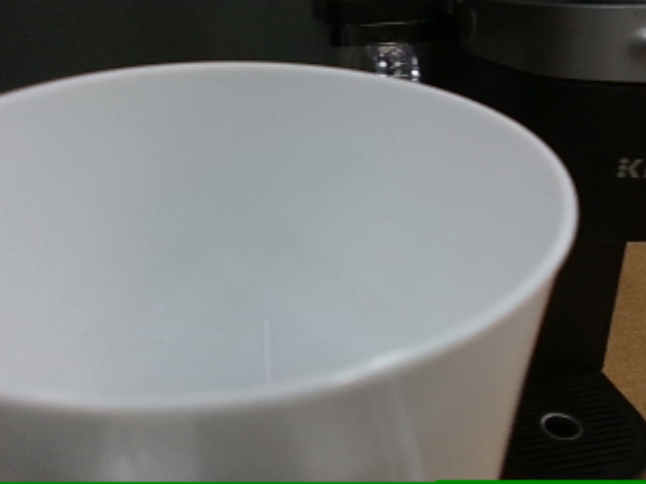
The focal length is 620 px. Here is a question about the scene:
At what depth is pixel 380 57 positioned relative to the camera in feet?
1.324

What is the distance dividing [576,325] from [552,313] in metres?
0.024

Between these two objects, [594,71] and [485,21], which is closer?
[594,71]

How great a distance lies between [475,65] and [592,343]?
9.11 inches

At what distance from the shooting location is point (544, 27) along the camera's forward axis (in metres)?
0.301

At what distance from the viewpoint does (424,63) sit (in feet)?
1.418

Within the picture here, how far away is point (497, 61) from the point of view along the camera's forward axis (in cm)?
34.6

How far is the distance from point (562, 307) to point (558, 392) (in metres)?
0.065

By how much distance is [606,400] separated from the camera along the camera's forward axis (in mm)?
451

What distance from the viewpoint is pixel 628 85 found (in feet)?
0.935

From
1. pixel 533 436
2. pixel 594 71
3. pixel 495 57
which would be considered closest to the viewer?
pixel 594 71

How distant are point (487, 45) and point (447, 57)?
2.33 inches

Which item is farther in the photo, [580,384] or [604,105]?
[580,384]

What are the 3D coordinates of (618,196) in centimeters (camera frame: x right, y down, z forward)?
(13.9, -2.2, 30.4)

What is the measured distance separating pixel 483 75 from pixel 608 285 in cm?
18.7

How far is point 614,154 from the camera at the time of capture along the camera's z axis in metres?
0.297

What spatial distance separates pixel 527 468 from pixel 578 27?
0.874 ft

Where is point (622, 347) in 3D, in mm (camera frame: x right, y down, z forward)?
(255, 94, 549)

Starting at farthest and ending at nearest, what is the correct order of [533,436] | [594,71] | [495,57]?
1. [533,436]
2. [495,57]
3. [594,71]

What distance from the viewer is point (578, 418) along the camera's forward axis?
1.424 feet

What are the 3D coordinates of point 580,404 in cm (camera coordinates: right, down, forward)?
(17.8, 11.7, 44.8)

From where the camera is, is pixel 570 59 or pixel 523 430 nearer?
pixel 570 59

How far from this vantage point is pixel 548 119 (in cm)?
30.9
